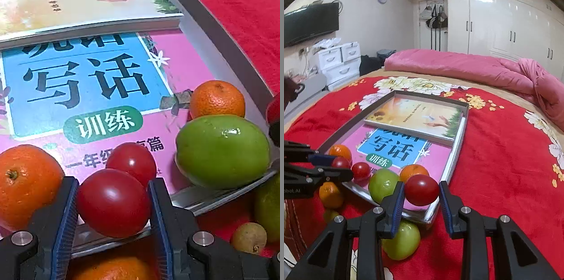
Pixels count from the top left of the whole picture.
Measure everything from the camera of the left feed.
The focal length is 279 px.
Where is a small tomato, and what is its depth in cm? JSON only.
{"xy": [132, 161], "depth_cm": 13.2}
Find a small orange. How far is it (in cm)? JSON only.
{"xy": [216, 99], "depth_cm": 16.6}
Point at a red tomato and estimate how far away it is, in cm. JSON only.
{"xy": [113, 202], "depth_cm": 10.0}
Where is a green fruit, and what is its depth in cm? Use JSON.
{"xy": [222, 150], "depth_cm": 13.2}
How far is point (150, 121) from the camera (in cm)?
18.0
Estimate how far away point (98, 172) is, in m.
0.111
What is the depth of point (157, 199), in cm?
10.0
